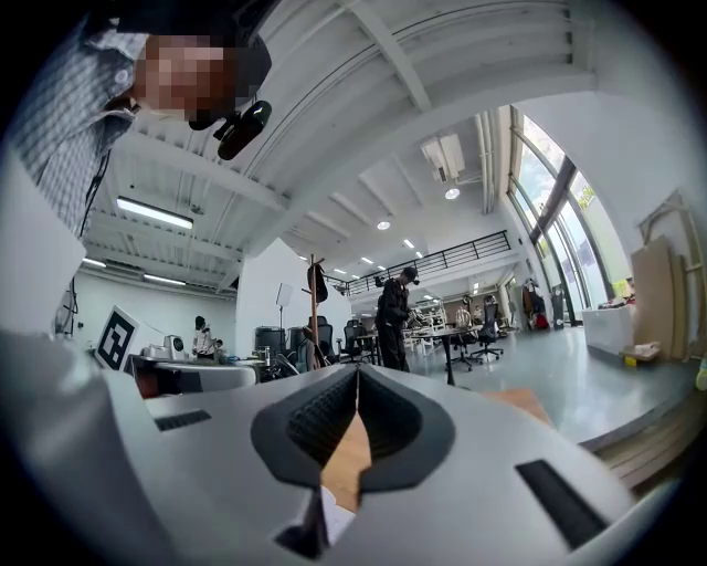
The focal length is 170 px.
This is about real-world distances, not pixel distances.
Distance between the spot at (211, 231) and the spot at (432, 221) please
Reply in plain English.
Straight-line distance, the spot at (211, 231) to the spot at (432, 221): 6.30 m.
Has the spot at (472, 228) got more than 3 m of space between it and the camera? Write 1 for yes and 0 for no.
1
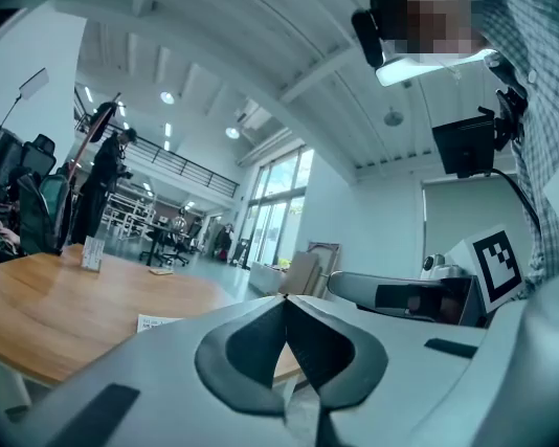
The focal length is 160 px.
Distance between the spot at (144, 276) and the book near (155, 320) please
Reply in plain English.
Straight-line distance, the spot at (144, 276) to the book near (155, 320): 0.46 m.
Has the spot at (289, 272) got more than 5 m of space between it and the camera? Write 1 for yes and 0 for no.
0
